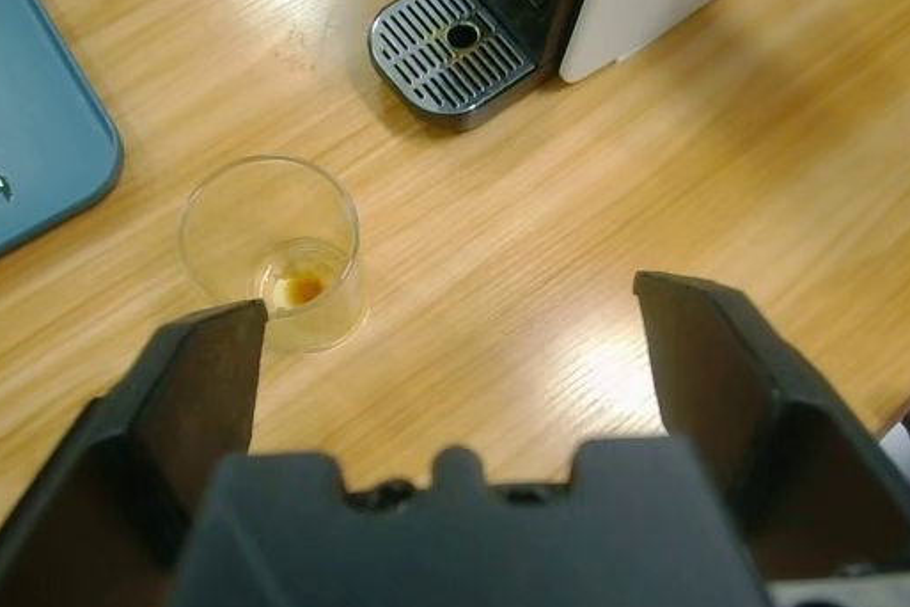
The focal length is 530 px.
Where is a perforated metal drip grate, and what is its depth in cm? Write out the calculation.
Location: (440, 77)
Endpoints: (398, 1), (486, 100)
Apparent size = √((486 - 398)² + (100 - 1)²) = 132 px
Physical size ≈ 8.1 cm
Depth = focal length × physical size / apparent size = 530 × 8.1 / 132 = 32.5 cm
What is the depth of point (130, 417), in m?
0.075
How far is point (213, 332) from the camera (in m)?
0.099
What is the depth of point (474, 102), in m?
0.301
